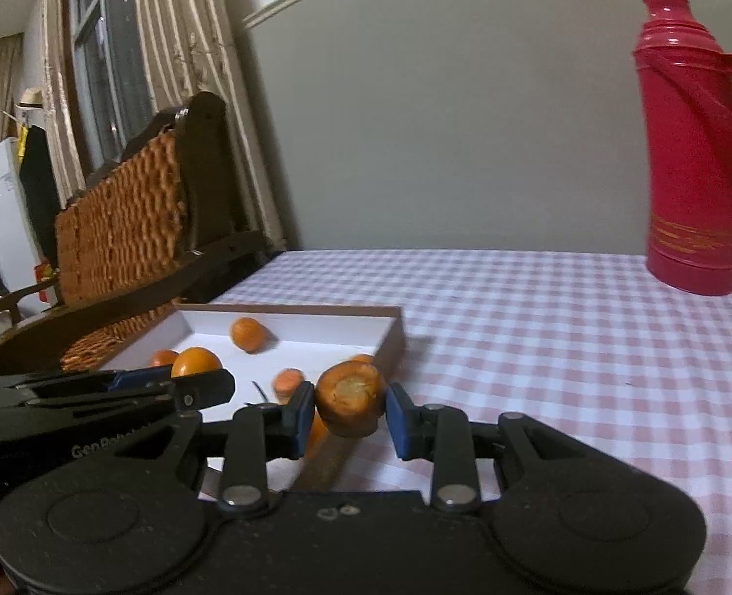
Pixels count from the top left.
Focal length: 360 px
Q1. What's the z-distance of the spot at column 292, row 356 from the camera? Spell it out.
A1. Fifteen inches.

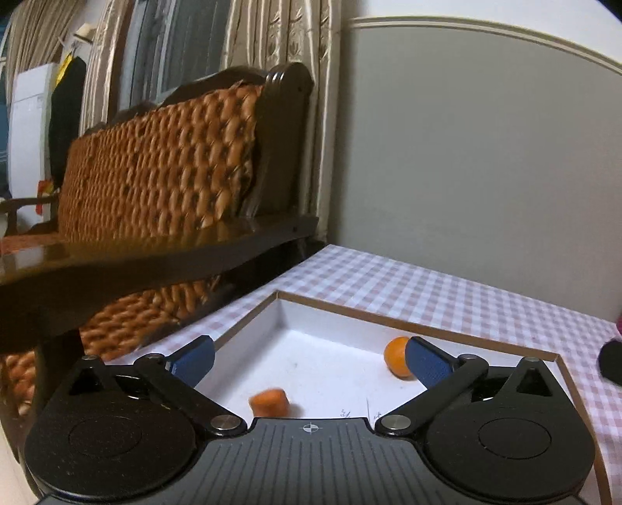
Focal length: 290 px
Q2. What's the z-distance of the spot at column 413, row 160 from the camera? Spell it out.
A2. Twenty-one inches.

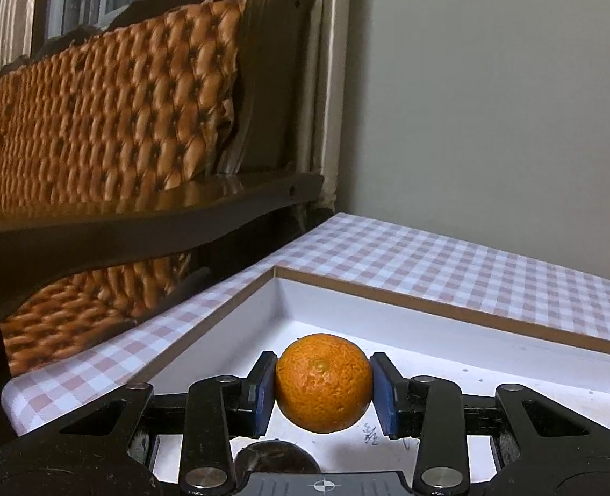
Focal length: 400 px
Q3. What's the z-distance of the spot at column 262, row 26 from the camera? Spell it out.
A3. Twenty inches.

